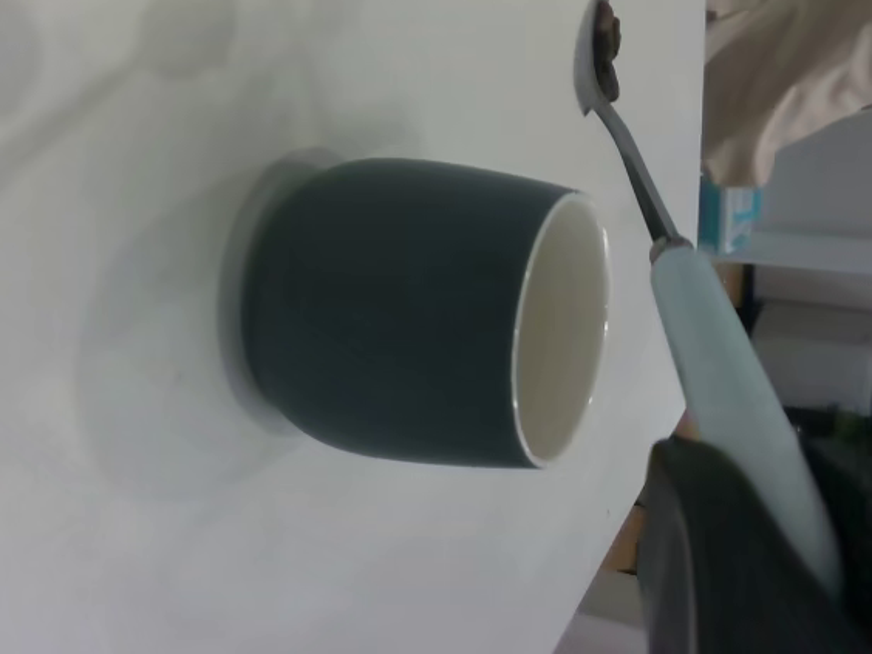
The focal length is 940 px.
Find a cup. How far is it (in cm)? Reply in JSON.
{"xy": [424, 317], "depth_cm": 25.1}
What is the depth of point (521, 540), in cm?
53.9
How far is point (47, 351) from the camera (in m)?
0.23
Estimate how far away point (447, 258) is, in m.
0.25
